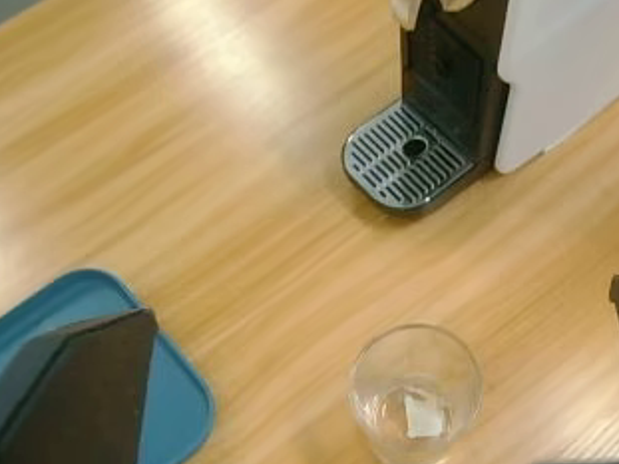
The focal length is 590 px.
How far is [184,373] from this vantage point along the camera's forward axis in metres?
0.41

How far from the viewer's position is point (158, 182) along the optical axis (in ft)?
1.65

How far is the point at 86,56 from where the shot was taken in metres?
0.58

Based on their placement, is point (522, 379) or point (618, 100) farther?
point (618, 100)

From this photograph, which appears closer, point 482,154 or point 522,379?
point 522,379

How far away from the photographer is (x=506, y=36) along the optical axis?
34.1 centimetres

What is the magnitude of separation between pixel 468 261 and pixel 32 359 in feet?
1.21

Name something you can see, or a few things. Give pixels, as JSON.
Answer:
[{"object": "glass", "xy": [416, 397]}]

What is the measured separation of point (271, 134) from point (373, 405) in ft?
0.79

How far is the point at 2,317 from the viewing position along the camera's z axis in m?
0.44

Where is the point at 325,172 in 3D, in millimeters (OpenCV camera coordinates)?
(13, -46, 486)

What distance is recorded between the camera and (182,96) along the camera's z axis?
54.4 centimetres

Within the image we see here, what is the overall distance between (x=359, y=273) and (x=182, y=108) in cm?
21.5

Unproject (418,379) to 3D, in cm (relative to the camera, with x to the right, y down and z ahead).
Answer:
(7.3, 9.8, 38.4)

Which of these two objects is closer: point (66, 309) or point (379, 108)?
point (66, 309)

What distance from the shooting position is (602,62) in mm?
421

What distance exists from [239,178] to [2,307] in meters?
0.20

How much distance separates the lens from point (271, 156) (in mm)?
500
